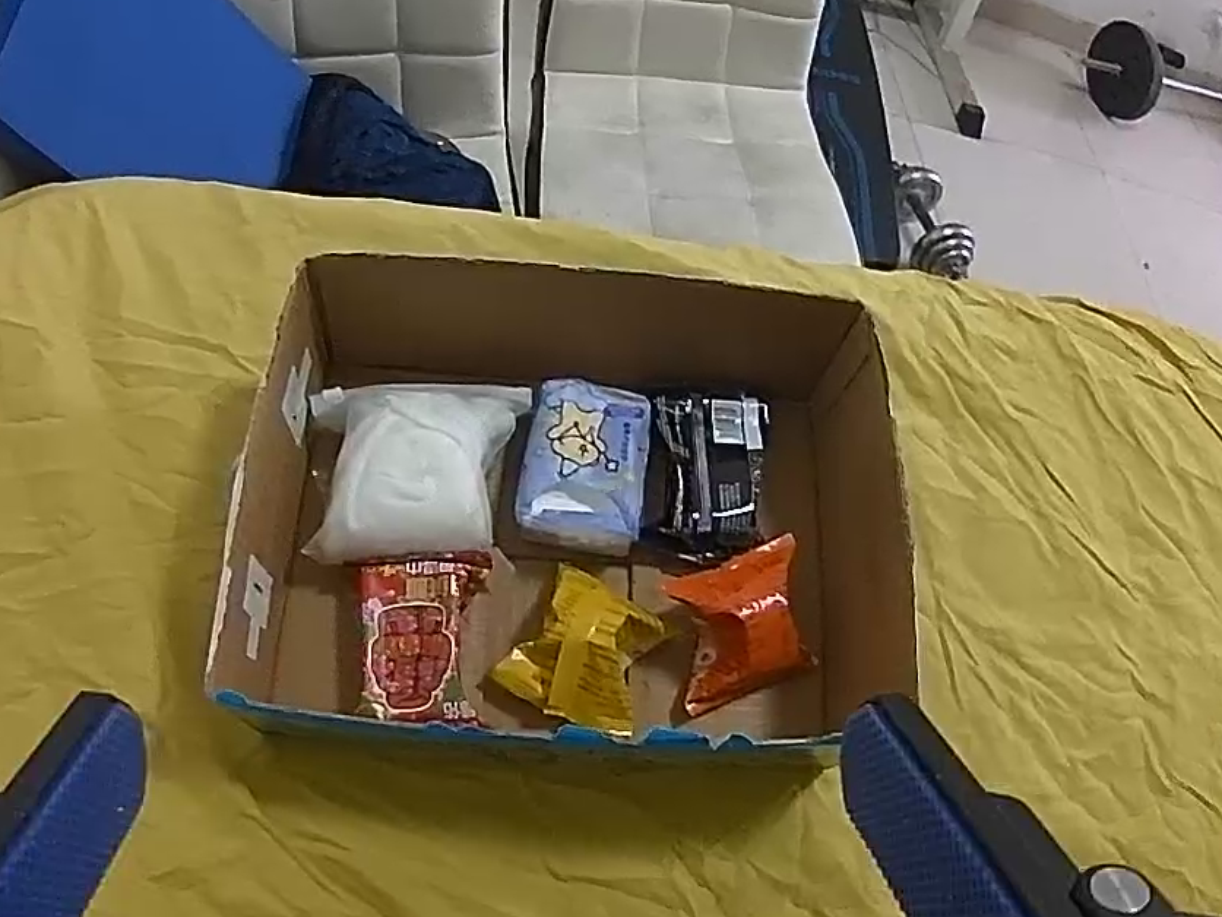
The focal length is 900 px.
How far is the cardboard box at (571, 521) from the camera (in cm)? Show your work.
True span ≈ 26.7 cm
Endpoints: (556, 743), (589, 269)
Span in the image = √((589 − 556)² + (743 − 269)²) = 475 px
Depth = focal length × true span / span in the image = 900 × 26.7 / 475 = 50.6 cm
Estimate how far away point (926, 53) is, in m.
2.012
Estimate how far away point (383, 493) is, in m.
0.478
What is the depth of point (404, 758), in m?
0.462
